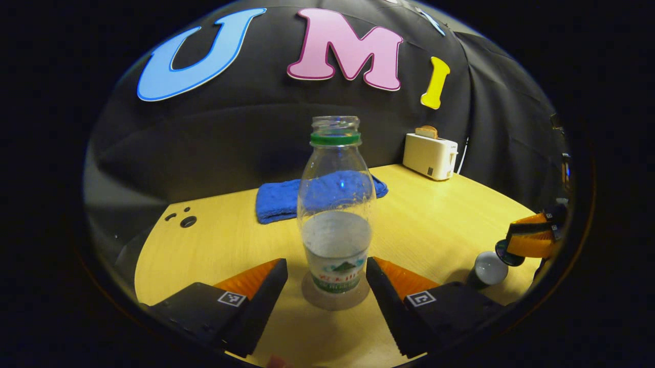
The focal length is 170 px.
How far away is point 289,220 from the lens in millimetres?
316

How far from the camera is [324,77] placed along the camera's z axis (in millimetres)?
337

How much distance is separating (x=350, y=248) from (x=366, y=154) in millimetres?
487

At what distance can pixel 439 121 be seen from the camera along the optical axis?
20.00 inches

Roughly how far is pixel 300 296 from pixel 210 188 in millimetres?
415

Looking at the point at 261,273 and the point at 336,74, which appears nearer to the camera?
the point at 261,273

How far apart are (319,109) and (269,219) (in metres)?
0.347

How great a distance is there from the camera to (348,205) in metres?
0.104

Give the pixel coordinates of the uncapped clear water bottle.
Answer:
[334, 204]

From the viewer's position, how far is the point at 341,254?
0.375 feet

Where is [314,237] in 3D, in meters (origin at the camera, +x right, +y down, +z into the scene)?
(-0.009, 0.042, 0.114)

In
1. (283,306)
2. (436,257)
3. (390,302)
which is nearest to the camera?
(390,302)

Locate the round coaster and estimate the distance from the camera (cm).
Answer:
(334,301), 14.7 cm

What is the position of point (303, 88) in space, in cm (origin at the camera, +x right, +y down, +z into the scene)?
(-6.2, -29.1, 35.3)

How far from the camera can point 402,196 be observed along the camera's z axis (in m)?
0.382

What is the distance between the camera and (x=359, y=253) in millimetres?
120

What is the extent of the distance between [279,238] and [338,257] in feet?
0.582

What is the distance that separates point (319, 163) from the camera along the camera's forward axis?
0.103 metres

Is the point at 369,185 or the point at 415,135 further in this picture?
the point at 415,135

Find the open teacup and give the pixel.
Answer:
(489, 268)
